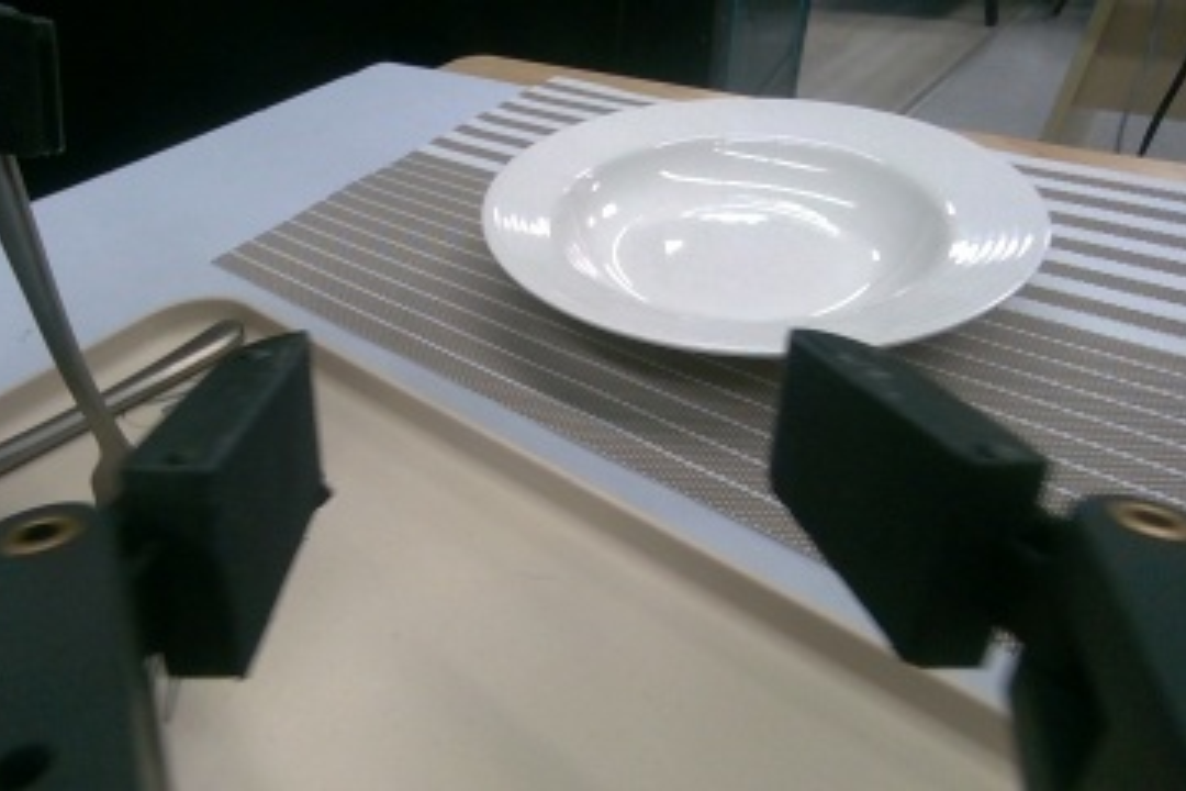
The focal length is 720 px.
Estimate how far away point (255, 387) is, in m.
0.08
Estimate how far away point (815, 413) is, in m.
0.10
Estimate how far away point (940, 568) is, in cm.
7.4
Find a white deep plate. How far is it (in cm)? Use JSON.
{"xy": [713, 222], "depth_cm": 32.9}
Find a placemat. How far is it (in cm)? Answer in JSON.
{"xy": [1072, 360], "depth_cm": 25.0}
